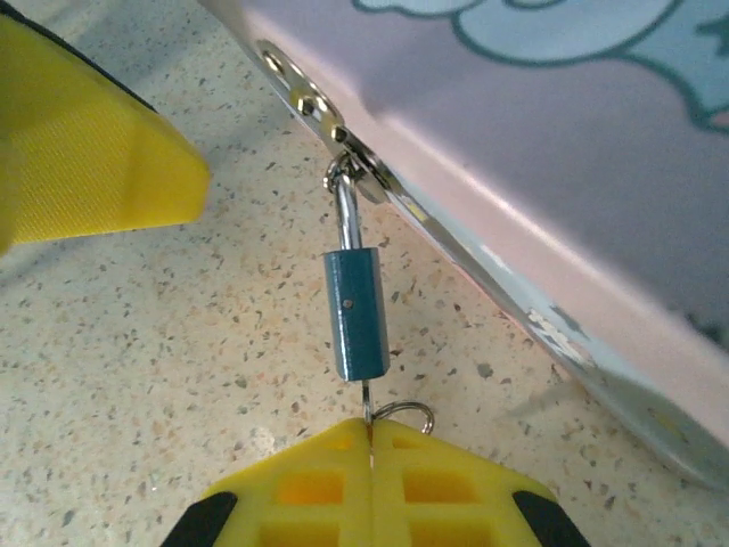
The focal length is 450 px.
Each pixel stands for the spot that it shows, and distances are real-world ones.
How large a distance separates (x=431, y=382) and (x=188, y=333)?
84 millimetres

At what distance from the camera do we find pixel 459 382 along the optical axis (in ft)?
0.352

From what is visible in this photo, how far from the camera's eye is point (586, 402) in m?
0.095

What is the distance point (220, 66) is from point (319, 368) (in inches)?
5.96

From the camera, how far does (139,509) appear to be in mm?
130

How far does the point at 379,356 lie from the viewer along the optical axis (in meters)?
0.081

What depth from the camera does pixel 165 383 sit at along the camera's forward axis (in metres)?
0.144

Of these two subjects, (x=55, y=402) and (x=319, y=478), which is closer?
(x=319, y=478)

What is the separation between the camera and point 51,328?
17.8cm

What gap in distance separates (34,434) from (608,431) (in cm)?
18.5

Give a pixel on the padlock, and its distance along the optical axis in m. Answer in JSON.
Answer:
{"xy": [355, 313], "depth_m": 0.081}

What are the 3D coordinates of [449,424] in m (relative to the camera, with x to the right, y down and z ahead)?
(0.020, 0.034, 0.104)

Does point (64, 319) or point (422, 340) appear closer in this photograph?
point (422, 340)

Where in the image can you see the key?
(366, 406)

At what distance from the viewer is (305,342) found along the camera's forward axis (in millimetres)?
128

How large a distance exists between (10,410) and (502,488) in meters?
0.191

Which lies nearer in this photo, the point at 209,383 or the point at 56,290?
the point at 209,383

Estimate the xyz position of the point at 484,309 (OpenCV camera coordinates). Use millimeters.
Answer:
(30, 8, 111)

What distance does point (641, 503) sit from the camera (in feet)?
0.279
